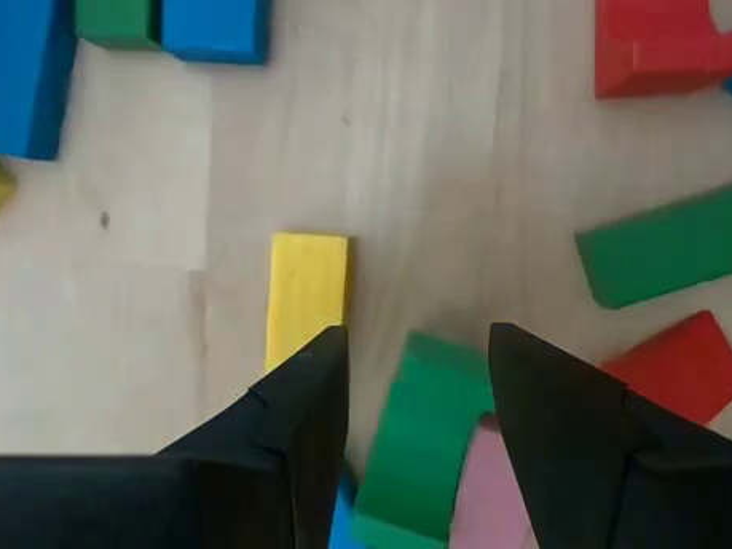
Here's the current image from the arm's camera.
With the photo rotated by two full turns, is the short yellow block at 306,291 to the right or left of the pink block at 496,485?
Left
Would swinging the camera right bring the pink block at 496,485 closer to the middle of the image?
Yes
In a photo editor, should I drag the short yellow block at 306,291 right or left to bring it horizontally closer to the green block at 425,422?
Right
